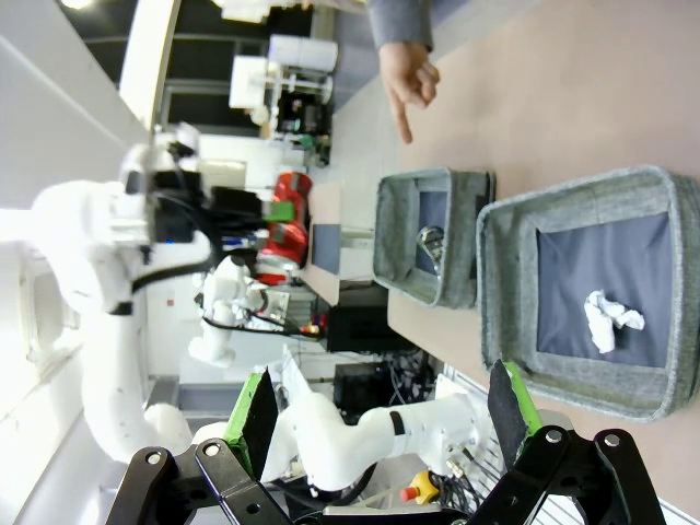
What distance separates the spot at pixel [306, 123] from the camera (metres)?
5.04

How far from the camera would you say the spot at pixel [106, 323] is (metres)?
0.46

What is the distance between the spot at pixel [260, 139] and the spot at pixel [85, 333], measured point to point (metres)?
3.70

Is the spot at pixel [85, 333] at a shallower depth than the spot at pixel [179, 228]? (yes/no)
No

